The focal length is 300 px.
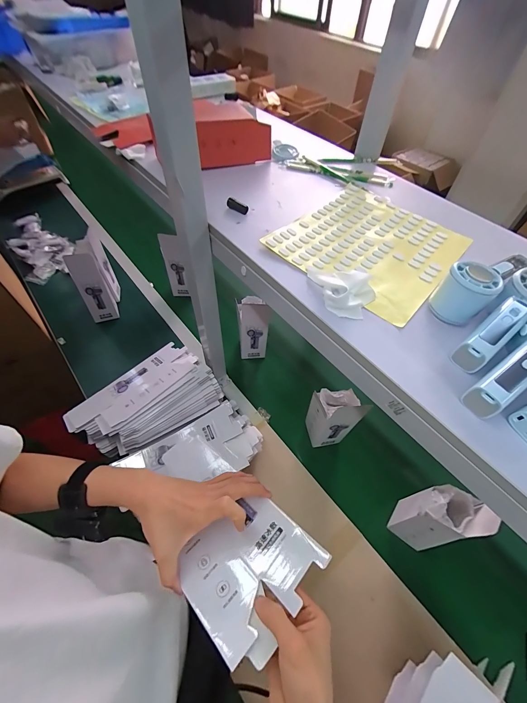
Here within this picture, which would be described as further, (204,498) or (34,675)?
(204,498)

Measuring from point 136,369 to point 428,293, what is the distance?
67.2 cm

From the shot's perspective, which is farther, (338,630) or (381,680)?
(338,630)

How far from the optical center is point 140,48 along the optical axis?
0.980ft

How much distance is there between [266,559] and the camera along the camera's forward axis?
0.35 metres

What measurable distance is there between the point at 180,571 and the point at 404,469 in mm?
577

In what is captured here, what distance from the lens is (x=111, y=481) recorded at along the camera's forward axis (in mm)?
387

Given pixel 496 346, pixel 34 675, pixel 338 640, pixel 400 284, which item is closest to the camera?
pixel 34 675

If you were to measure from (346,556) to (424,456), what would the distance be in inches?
11.47

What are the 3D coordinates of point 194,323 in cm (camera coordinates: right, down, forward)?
(-24.1, -10.0, 105.9)

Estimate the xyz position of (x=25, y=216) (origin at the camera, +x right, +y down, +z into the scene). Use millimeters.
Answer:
(-966, -548, 1222)

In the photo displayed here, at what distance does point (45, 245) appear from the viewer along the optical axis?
1.10 m

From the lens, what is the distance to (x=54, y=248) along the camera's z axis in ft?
3.62

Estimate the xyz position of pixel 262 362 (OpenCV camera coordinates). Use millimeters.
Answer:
(-2, 35, 957)

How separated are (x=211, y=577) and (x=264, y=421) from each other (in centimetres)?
44.3

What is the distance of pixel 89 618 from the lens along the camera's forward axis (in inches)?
10.73

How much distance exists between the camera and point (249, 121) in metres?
0.56

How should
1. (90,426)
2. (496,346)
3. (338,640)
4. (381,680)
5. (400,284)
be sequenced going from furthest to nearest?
(90,426), (338,640), (381,680), (400,284), (496,346)

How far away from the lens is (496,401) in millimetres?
284

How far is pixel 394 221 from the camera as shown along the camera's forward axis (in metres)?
0.51

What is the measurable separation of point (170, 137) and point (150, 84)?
16.1 centimetres

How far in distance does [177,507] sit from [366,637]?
469mm

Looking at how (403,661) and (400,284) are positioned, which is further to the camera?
(403,661)
